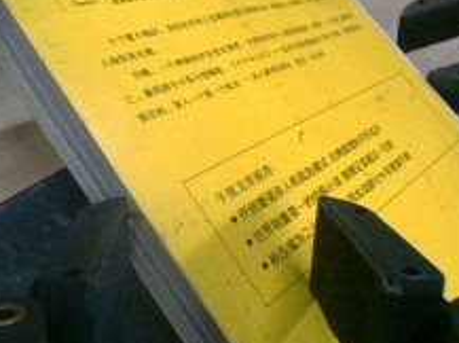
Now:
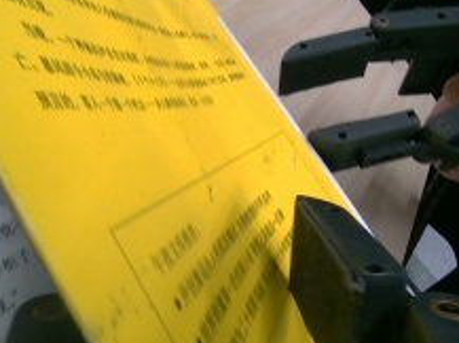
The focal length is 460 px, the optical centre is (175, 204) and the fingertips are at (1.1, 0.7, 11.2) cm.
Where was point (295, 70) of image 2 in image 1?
[412, 27]
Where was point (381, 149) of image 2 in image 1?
out of view
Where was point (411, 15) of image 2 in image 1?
out of view
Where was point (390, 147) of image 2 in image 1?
out of view
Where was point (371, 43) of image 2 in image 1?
out of view
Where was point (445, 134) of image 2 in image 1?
out of view
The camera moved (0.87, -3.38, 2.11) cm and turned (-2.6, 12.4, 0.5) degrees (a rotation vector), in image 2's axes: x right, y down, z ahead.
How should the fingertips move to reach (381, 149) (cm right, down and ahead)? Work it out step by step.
Match in image 1: out of view, so can't triangulate
Depth by eye ≈ 17.0 cm
Right of the camera = (x - centre x) * depth / focal length = (381 - 175) * 17.0 / 460 = 7.6 cm
Down from the camera = (y - centre y) * depth / focal length = (149 - 204) * 17.0 / 460 = -2.0 cm
From the fingertips = (right, down, depth) - fingertips = (7.6, -2.0, 17.0) - (1.1, 0.7, 11.2) = (6.5, -2.7, 5.8) cm
Is that point where the fingertips would close? no
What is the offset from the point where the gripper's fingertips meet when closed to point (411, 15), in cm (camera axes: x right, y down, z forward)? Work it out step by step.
Match in image 1: out of view, so can't triangulate
Depth by eye ≈ 19.2 cm
Right of the camera = (x - centre x) * depth / focal length = (411 - 175) * 19.2 / 460 = 9.9 cm
Down from the camera = (y - centre y) * depth / focal length = (15 - 204) * 19.2 / 460 = -7.9 cm
From the fingertips = (right, down, depth) - fingertips = (9.9, -7.9, 19.2) - (1.1, 0.7, 11.2) = (8.8, -8.6, 8.0) cm
Is that point where the fingertips would close? no
